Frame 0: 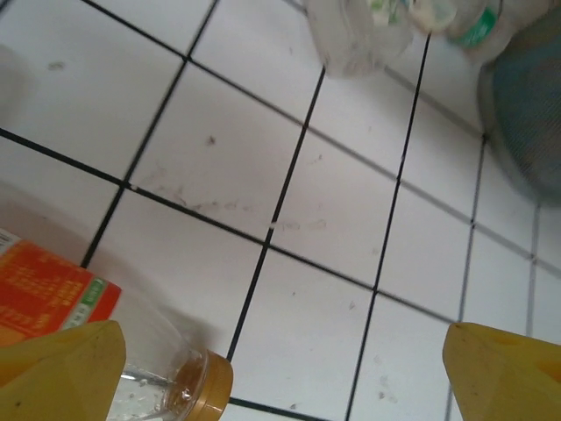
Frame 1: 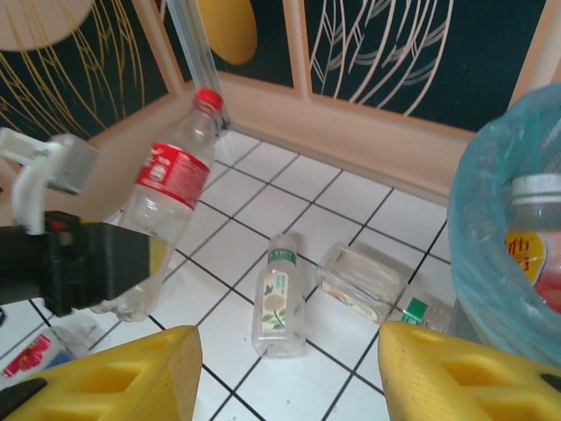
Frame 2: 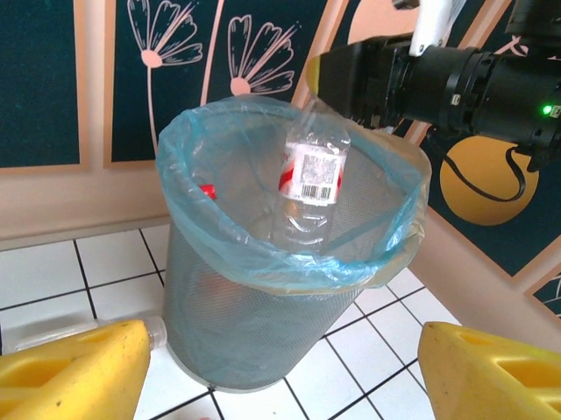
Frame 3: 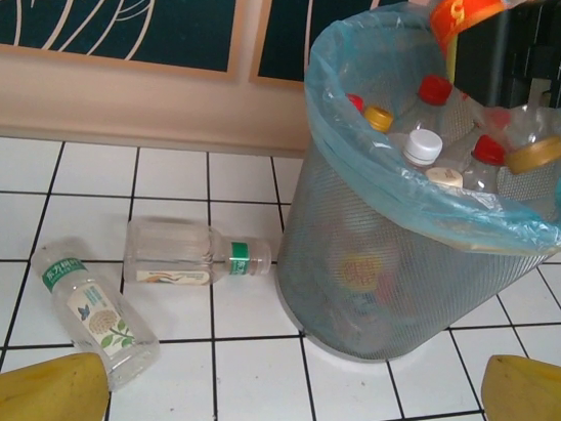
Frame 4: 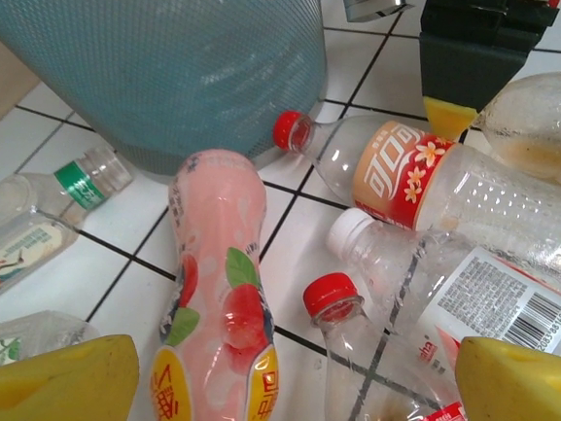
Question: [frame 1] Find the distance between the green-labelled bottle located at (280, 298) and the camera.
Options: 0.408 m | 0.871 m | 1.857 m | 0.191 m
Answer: 0.408 m

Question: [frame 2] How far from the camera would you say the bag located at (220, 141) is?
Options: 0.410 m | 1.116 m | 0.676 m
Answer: 0.410 m

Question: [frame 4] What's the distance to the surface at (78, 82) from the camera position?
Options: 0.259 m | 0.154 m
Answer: 0.259 m

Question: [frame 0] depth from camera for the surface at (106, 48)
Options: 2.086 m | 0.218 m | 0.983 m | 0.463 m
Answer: 0.218 m

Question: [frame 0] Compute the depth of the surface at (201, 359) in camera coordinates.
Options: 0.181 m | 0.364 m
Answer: 0.181 m

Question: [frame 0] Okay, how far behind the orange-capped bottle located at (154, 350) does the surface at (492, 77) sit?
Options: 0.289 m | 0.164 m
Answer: 0.164 m

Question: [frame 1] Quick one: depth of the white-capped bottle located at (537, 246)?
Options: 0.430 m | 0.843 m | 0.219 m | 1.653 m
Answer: 0.219 m

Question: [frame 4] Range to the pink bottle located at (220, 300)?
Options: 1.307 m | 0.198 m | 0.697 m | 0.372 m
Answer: 0.198 m

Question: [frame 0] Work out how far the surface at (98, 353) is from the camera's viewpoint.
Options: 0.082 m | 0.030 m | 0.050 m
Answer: 0.082 m

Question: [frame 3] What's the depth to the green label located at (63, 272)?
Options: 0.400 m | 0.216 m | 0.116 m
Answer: 0.400 m

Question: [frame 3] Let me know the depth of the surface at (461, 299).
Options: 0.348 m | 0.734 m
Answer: 0.348 m

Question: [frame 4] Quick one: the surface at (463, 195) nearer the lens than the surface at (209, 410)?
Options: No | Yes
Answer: No

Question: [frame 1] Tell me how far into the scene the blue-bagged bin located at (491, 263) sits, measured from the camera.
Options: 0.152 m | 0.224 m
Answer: 0.152 m

